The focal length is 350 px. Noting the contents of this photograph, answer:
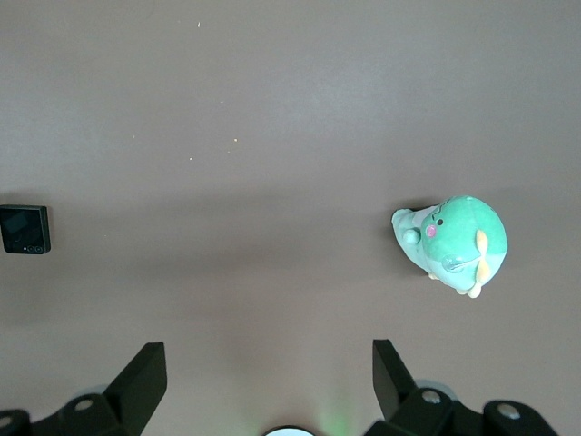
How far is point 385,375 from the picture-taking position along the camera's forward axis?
129 millimetres

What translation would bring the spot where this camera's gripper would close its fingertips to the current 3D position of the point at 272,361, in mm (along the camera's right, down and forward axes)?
(-27, 207, 497)

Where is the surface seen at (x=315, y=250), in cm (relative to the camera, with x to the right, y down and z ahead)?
(3.9, 5.3, 61.2)

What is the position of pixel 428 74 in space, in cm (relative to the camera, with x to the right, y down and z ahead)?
(21.2, -22.6, 54.6)

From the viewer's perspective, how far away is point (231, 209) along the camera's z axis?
0.596 meters

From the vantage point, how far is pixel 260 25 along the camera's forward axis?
0.533 m

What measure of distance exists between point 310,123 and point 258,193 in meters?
0.142

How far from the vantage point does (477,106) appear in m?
0.556

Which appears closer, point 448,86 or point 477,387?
point 448,86

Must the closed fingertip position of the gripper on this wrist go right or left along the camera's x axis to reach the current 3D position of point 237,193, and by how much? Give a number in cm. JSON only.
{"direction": "left", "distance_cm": 8.2}

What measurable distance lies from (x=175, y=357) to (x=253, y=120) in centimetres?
45.9

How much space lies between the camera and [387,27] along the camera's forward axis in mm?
532

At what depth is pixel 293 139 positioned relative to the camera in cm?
57.0

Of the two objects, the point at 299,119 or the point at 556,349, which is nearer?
the point at 299,119

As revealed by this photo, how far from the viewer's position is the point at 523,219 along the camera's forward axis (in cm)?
59.5

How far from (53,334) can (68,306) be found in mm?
69

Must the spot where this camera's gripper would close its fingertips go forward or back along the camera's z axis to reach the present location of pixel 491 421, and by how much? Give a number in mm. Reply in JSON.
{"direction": "back", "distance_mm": 70}

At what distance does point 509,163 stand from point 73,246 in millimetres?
759

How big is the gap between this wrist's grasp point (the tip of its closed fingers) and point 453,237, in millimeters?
341

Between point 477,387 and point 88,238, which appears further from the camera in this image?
point 477,387

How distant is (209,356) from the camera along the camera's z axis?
2.163 feet

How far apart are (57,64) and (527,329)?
0.924 meters

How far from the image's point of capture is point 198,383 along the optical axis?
0.673 meters

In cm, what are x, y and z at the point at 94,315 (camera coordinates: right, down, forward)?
(-36.4, 17.7, 64.2)

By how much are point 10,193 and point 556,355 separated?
102.4 cm
